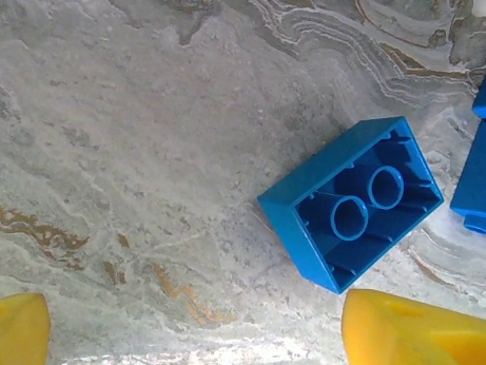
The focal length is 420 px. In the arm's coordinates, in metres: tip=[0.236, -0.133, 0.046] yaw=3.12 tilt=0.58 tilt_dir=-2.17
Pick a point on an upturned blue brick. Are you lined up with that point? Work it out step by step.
Upturned blue brick: at (351, 206)
Spot straight below the gripper: (156, 277)
Error right in the picture: about 0.056 m
Error up in the picture: about 0.022 m
Picture right, in the arm's axes = (cos(yaw), sin(yaw)) = (cos(3.12), sin(3.12)) = (-1.000, 0.022)
Picture up, in the arm's axes = (-sin(yaw), cos(yaw)) = (-0.022, -1.000)
Move = error right * picture right + error up * picture up = 0.056 * (-1.000, 0.022) + 0.022 * (-0.022, -1.000) = (-0.056, -0.021) m
New position = tip + move = (0.236, -0.133) + (-0.056, -0.021) = (0.180, -0.154) m
Distance to move = sqrt((-0.056)^2 + (-0.021)^2) = 0.060 m
Lined up (within 0.02 m)? 0.060 >= 0.02, so no
